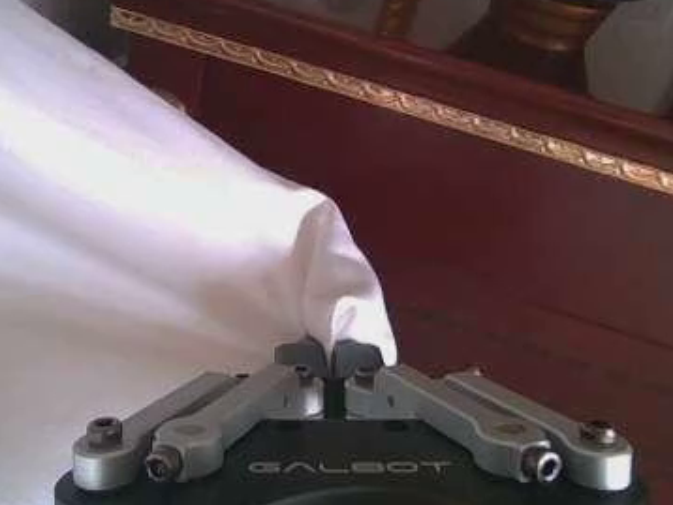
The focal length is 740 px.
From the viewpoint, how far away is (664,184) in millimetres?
466

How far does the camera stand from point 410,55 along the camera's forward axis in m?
0.45

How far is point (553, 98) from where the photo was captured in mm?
447

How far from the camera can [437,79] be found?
0.46 metres

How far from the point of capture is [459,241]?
0.53 meters

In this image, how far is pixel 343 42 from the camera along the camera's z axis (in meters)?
0.46

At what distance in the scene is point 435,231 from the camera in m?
0.53

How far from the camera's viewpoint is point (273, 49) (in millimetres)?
469
